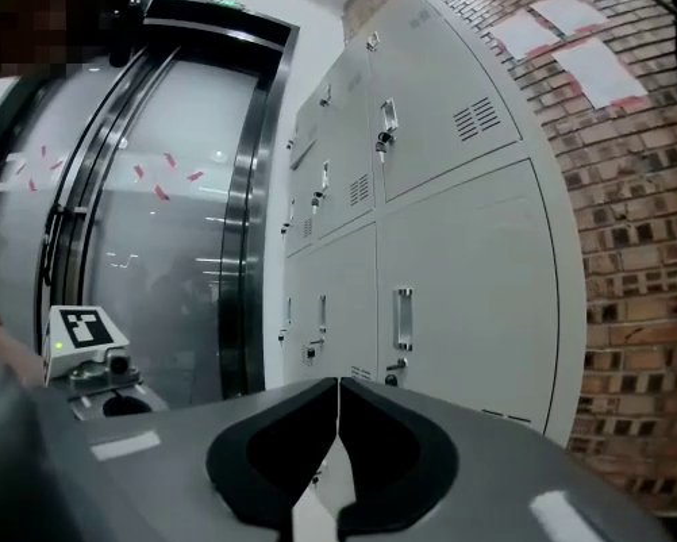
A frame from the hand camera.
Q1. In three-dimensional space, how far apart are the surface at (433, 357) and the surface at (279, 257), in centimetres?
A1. 75.1 cm

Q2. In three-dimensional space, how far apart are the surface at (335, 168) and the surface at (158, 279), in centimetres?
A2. 90.4 cm

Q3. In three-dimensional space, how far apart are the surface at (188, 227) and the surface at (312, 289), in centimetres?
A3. 74.1 cm

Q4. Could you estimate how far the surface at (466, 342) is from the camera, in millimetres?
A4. 235 mm

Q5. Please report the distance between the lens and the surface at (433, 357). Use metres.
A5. 0.275 m

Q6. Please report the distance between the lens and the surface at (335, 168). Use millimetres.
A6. 589 mm

